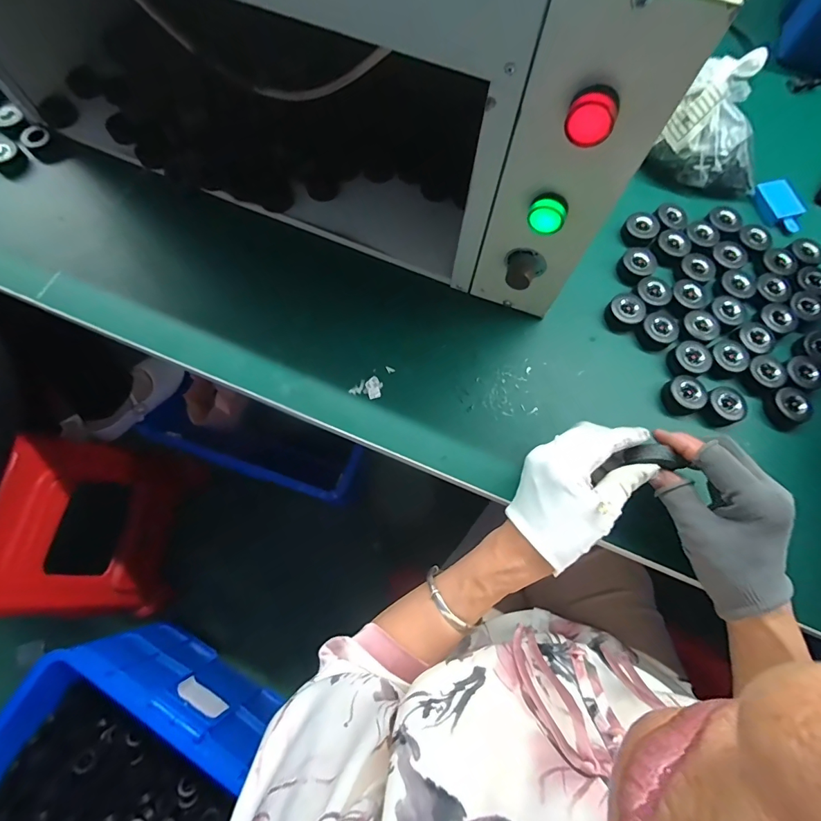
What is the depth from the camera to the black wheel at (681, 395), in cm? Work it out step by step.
Opposite edges: (660, 395), (708, 395)
Actual size across the view ≈ 4.9 cm
Size in pixels = 708 − 660 = 48 px
Focal length ≈ 420 px
Depth = focal length × actual size ÷ size in pixels = 420 × 4.9 ÷ 48 = 42.9 cm
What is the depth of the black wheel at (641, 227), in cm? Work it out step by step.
Opposite edges: (621, 229), (661, 229)
Actual size across the view ≈ 4.7 cm
Size in pixels = 661 − 621 = 40 px
Depth = focal length × actual size ÷ size in pixels = 420 × 4.7 ÷ 40 = 49.4 cm
